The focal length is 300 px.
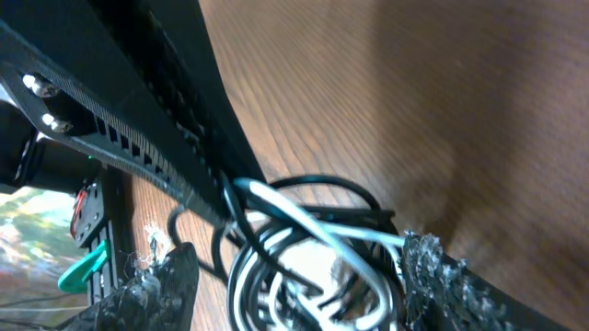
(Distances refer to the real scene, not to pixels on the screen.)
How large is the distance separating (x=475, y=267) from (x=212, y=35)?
34.7 cm

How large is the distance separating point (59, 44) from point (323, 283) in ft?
0.549

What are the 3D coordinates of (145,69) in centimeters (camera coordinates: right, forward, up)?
(-4.0, 8.2, 2.6)

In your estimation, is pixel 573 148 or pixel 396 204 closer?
pixel 573 148

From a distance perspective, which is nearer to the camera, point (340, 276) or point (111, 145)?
point (111, 145)

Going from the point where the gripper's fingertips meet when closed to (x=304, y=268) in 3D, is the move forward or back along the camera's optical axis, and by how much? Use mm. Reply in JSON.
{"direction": "forward", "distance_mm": 96}

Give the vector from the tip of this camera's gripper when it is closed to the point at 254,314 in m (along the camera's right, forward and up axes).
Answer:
(-0.013, 0.013, -0.020)

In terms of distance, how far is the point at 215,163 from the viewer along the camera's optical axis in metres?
0.090

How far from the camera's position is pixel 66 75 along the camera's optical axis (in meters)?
0.066

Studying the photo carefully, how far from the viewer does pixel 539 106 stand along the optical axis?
0.463 feet

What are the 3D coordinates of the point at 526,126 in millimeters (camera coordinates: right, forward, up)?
(113, 142, 18)

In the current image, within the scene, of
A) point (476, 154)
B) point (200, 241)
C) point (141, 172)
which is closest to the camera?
point (141, 172)

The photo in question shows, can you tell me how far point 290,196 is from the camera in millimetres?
216

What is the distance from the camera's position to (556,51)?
0.143m

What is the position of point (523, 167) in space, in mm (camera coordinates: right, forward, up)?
(108, 138, -2)

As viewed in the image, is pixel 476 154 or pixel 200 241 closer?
pixel 476 154

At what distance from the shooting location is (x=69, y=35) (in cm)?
6.5

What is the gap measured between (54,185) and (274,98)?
12.05 inches

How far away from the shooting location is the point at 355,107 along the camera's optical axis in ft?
0.669

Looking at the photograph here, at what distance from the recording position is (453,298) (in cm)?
6.4

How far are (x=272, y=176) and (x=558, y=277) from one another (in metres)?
0.170

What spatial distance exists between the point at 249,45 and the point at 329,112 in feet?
0.453

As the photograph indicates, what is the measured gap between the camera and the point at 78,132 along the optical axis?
3.76 inches

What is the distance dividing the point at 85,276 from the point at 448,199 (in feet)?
1.169

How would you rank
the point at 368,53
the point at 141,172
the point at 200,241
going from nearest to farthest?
the point at 141,172
the point at 368,53
the point at 200,241

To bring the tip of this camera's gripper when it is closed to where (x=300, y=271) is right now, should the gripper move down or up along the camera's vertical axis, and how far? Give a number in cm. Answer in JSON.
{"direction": "down", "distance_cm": 3.4}

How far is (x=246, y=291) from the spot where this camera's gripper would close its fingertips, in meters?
0.021
